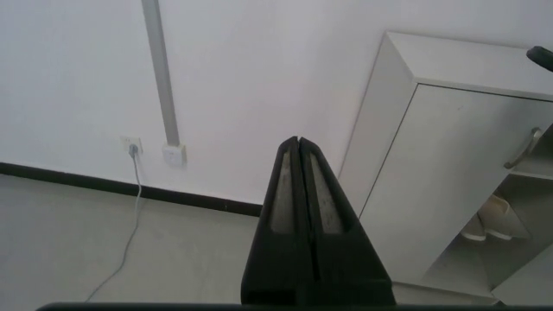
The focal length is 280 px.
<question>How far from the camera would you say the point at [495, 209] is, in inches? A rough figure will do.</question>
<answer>35</answer>
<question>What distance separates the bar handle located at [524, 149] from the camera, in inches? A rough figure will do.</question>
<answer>23</answer>
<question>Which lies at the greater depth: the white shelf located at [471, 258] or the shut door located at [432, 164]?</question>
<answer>white shelf</answer>
